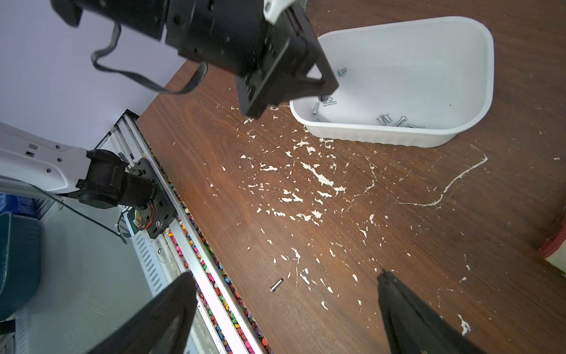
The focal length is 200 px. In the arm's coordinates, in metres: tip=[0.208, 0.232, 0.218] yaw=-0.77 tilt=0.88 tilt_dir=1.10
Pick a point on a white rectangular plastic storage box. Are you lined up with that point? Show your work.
White rectangular plastic storage box: pixel (419, 67)
Spot straight below the gripper: (336, 263)
Offset right in the image ≈ 0.156 m
Offset up in the image ≈ 0.274 m
Image right, in the arm's axes = (cos(yaw), sin(yaw)) = (cos(-0.77), sin(-0.77)) = (0.718, -0.696)
Image up, in the arm's axes = (-sin(yaw), cos(yaw)) = (0.696, 0.718)
Move = offset right · image right + offset up · image up = 0.156 · (0.718, -0.696) + 0.274 · (0.696, 0.718) = (0.303, 0.088) m
New position = tip + move = (0.208, 0.232) + (0.303, 0.088) = (0.511, 0.320) m
Length of the move = √(0.303² + 0.088²) = 0.316 m
Lined up (within 0.02 m)? 0.316 ≥ 0.02, so no
